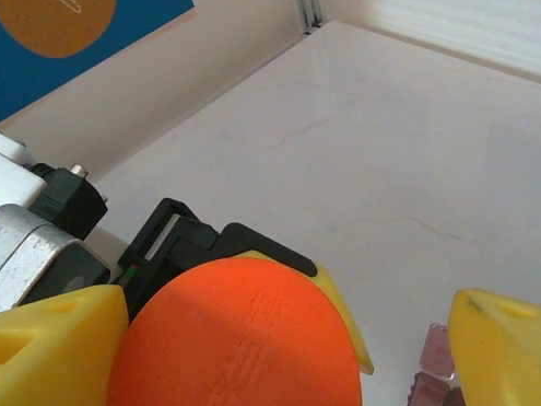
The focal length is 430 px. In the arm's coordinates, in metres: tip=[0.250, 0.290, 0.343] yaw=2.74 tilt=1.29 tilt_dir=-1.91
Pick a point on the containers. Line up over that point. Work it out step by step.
Containers: pixel (433, 373)
Spot straight below the gripper: (289, 308)
Error right in the picture ~ 0.057 m
Error up in the picture ~ 0.088 m (measured parallel to the ground, though from here the point appears below the landing spot)
Picture right, in the arm's axes = (cos(yaw), sin(yaw)) = (cos(2.74), sin(2.74)) = (-0.920, 0.391)
Picture up, in the arm's axes = (-sin(yaw), cos(yaw)) = (-0.391, -0.920)
Move = error right * picture right + error up * picture up = 0.057 * (-0.920, 0.391) + 0.088 * (-0.391, -0.920) = (-0.087, -0.059) m
New position = tip + move = (0.250, 0.290) + (-0.087, -0.059) = (0.163, 0.231) m
Length of the move = sqrt((-0.087)**2 + (-0.059)**2) = 0.105 m
Already lined up (within 0.02 m)? 0.105 >= 0.02, so no
